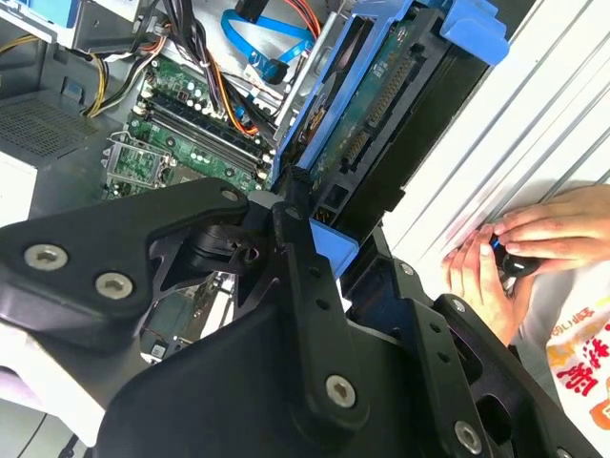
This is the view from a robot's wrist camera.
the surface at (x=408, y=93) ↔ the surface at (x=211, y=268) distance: 8 cm
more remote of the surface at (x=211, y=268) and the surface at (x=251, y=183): the surface at (x=251, y=183)
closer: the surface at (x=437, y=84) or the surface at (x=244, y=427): the surface at (x=244, y=427)
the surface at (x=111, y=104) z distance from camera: 41 cm
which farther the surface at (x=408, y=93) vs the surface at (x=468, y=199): the surface at (x=468, y=199)
